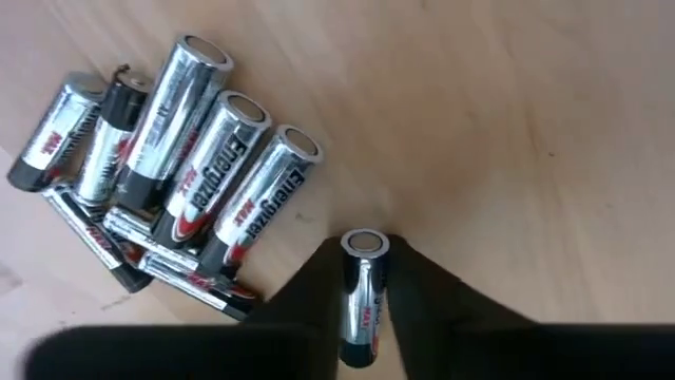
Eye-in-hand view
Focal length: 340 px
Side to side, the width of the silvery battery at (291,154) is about 1.1 centimetres.
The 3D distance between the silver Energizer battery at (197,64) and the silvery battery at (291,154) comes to 2.7 centimetres.
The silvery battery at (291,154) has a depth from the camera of 7.8 centimetres.
